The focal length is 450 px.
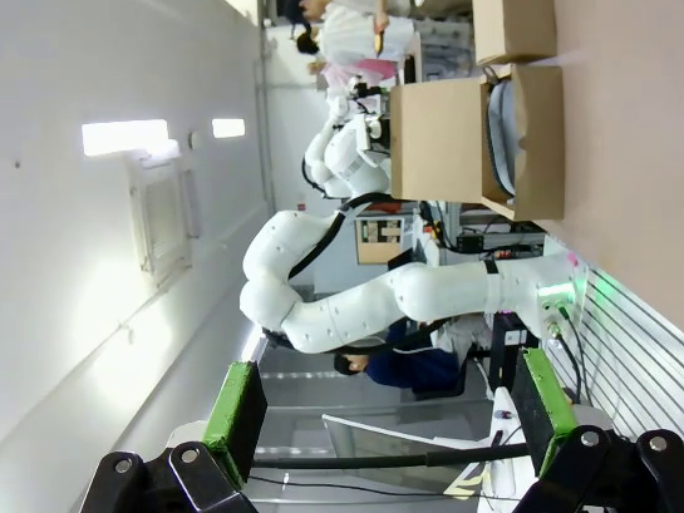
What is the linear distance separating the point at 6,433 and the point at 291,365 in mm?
3438

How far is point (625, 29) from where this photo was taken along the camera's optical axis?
1.347 feet

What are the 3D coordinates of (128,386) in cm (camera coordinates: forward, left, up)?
(251.1, 130.1, -79.3)

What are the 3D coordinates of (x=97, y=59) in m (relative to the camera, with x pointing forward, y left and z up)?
(2.183, 1.402, 1.108)

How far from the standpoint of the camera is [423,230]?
9.253ft

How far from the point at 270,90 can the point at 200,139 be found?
2538mm

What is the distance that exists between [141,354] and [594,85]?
2.843 metres

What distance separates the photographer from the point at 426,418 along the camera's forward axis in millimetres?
3859

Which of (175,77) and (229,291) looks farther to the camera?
(229,291)

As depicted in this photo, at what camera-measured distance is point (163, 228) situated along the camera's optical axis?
123.12 inches

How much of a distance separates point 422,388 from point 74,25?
115.54 inches

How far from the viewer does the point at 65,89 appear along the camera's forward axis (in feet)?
6.355

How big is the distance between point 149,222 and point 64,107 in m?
1.108

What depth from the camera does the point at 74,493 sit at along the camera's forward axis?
5.978 ft

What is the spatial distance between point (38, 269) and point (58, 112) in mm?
776

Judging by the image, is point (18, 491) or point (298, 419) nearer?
point (18, 491)

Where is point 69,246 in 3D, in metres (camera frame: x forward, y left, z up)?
(2.031, 1.372, 0.046)

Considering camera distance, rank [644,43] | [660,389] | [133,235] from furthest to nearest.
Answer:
[133,235] → [660,389] → [644,43]

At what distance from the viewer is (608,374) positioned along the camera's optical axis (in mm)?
757

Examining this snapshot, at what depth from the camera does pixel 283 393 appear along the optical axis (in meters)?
4.379

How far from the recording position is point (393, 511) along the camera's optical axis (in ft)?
9.660

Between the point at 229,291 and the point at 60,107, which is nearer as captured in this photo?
the point at 60,107

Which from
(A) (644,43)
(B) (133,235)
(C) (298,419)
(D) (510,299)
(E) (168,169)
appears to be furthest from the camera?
(C) (298,419)
